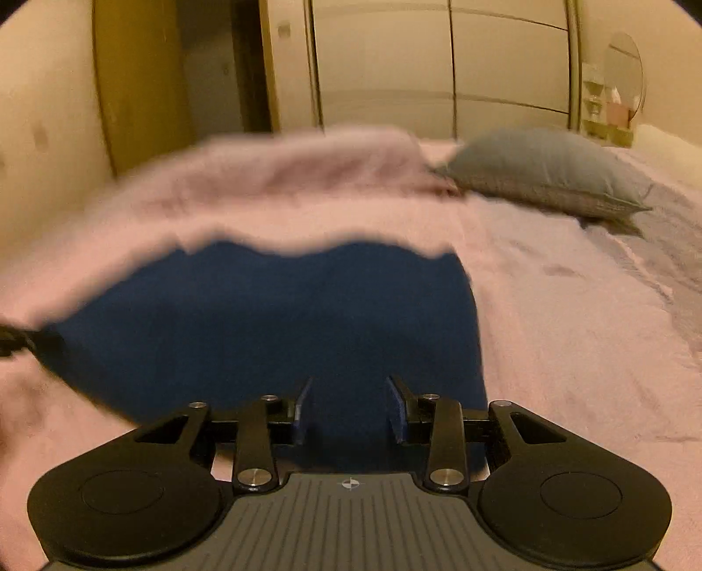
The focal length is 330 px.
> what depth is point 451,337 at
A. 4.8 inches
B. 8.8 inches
B. 8.8 inches
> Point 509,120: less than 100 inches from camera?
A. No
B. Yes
B. Yes
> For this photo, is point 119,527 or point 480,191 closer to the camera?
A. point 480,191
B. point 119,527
B. point 119,527
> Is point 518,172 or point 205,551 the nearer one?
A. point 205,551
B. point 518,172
A. point 205,551
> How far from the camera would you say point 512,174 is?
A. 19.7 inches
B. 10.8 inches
A. 19.7 inches
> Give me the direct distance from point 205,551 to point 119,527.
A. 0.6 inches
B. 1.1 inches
A. 0.6 inches
